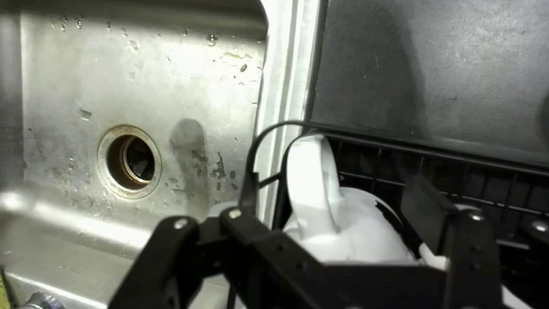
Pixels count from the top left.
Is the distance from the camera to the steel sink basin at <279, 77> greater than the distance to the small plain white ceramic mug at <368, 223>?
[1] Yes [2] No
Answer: 1
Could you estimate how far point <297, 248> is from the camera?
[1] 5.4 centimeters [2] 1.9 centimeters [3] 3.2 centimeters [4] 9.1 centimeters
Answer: 4
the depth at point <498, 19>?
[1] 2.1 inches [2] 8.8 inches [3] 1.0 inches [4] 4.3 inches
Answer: 2
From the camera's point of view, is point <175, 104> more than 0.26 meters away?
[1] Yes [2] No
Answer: 1
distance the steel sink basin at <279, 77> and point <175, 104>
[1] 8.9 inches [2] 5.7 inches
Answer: 1
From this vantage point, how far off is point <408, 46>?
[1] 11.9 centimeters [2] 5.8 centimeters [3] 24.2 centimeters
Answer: 3
